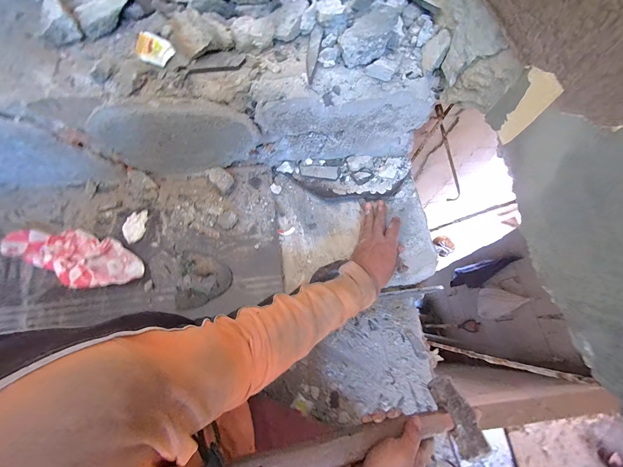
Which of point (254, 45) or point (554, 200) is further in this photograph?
point (254, 45)

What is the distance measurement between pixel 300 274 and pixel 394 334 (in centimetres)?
28.3

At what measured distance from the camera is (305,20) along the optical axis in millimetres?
413

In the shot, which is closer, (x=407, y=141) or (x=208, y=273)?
(x=208, y=273)

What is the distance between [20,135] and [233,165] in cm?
31.8

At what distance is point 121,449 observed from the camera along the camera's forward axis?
126mm

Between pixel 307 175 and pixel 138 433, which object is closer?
pixel 138 433

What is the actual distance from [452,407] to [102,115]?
2.158 ft

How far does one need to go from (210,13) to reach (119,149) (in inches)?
10.68

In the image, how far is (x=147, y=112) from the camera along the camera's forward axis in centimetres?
38.6

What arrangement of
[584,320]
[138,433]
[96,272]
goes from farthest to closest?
1. [96,272]
2. [584,320]
3. [138,433]

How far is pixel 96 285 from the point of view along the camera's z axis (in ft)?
1.43

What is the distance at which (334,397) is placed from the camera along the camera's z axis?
1.777 feet

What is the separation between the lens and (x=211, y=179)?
49.9cm

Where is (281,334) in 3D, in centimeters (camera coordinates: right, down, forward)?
(-3.8, 13.0, 34.0)

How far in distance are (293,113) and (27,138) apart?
414 mm

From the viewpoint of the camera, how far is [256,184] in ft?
1.74

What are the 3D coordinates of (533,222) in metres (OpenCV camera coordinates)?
(0.230, -0.011, 0.275)

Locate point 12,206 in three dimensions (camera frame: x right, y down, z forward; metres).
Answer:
(-0.554, -0.049, 0.492)

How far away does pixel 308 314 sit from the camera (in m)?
0.36

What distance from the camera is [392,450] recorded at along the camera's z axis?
1.086 feet

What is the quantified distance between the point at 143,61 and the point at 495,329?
8.250ft

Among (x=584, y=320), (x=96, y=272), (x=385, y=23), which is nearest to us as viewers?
(x=584, y=320)
